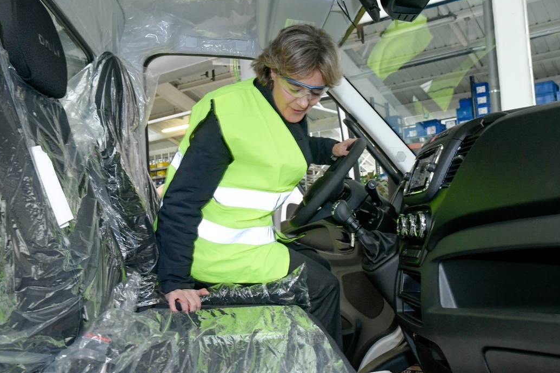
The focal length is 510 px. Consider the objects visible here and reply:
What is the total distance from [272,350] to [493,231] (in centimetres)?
47

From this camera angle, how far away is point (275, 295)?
1331mm

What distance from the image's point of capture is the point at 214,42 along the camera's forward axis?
7.26 feet

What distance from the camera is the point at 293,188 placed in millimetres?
1574

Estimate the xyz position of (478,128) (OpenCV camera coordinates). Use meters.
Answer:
(0.45, -0.13, 1.13)

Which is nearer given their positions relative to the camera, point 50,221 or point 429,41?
point 50,221

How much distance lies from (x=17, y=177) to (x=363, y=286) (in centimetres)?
122

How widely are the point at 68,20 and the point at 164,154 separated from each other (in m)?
10.8

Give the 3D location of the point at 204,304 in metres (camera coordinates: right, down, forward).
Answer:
(-0.20, 0.31, 1.35)

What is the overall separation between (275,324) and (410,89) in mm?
1354

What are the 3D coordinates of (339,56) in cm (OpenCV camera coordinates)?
(18, -39, 151)

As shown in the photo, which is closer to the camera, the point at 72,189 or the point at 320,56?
the point at 72,189

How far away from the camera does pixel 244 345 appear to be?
0.97m

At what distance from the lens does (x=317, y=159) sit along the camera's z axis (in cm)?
181

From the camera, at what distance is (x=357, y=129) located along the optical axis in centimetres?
196

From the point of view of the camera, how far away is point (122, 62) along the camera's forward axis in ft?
6.33

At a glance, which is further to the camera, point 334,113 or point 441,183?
point 334,113

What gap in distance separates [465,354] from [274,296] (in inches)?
20.2

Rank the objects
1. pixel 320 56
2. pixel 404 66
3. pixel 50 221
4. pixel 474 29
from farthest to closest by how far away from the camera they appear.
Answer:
pixel 404 66 → pixel 474 29 → pixel 320 56 → pixel 50 221

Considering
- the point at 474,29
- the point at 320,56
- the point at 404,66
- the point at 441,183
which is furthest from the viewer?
the point at 404,66

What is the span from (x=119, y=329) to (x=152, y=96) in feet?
4.25

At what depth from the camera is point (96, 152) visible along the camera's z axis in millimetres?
1309

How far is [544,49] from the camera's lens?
539 centimetres
